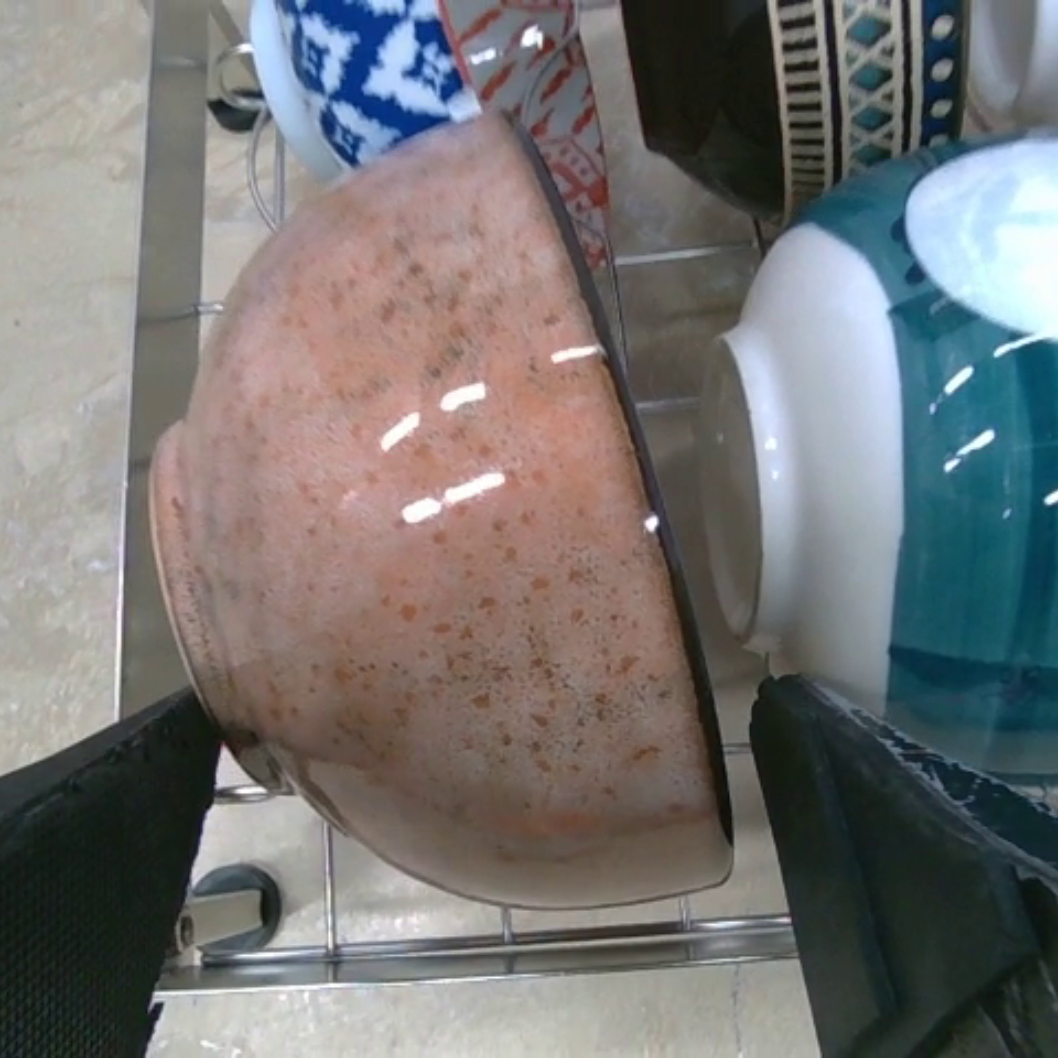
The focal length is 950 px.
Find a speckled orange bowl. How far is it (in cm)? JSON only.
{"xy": [426, 596], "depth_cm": 10.6}
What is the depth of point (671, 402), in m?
0.28
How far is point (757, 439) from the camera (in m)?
0.14
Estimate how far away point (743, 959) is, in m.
0.23
